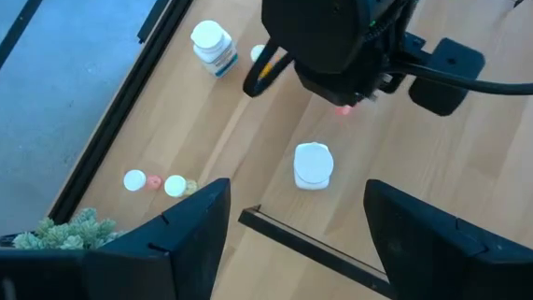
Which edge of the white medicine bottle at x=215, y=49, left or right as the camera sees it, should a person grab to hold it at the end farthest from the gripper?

left

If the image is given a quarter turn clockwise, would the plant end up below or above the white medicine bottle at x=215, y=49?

above

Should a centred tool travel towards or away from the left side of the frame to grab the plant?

towards

